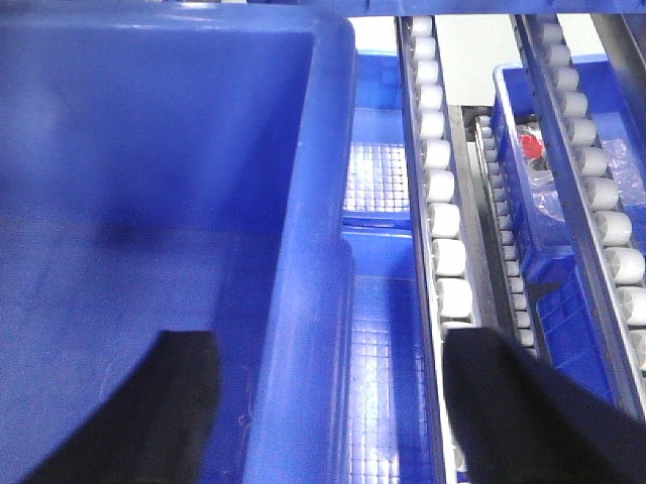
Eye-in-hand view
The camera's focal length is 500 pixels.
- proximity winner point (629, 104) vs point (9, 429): Point (9, 429).
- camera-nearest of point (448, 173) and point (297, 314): Point (297, 314).
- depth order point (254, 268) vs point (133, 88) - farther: Point (254, 268).
